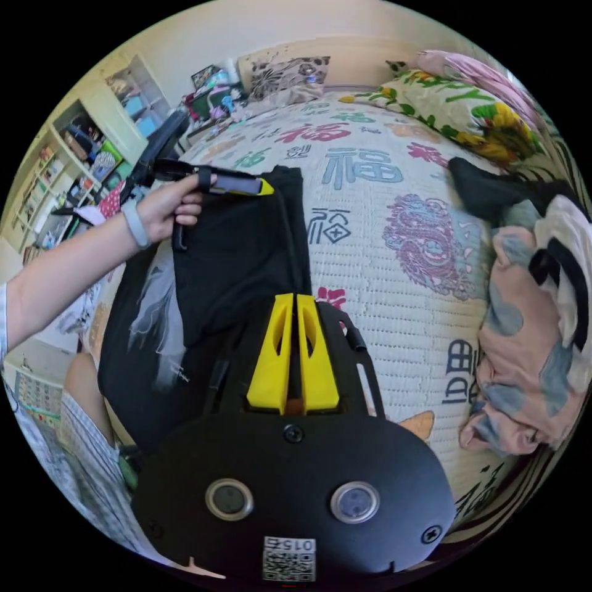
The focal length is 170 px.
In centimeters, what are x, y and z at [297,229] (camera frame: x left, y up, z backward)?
(-0.2, 8.1, -19.0)

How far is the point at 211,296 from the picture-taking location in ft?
0.621

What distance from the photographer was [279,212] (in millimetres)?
200

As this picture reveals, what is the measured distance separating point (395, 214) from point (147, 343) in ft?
1.259

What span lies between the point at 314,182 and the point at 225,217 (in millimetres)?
143

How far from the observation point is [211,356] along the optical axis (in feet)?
0.547

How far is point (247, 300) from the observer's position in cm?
17.6

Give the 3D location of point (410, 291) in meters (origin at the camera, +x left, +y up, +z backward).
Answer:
(-0.108, 0.009, -0.143)

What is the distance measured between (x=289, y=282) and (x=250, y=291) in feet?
0.142

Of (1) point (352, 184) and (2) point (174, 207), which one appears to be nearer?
(2) point (174, 207)

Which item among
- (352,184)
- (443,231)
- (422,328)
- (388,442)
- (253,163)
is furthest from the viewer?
(253,163)

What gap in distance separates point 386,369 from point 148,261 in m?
0.421

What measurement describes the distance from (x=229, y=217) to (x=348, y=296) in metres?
0.199

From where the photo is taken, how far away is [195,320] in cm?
18.3

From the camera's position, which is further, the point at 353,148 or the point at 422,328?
the point at 353,148

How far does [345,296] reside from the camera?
15.7cm

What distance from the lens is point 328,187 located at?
21.5cm

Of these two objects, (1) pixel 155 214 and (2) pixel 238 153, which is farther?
(2) pixel 238 153

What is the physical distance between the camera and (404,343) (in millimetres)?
129

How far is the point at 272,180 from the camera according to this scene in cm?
23.5

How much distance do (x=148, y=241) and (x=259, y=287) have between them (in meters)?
0.171

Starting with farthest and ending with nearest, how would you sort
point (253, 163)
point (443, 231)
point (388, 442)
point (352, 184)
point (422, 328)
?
point (253, 163)
point (352, 184)
point (443, 231)
point (422, 328)
point (388, 442)

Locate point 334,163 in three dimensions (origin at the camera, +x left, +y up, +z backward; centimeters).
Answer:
(-6.6, 23.4, -23.7)
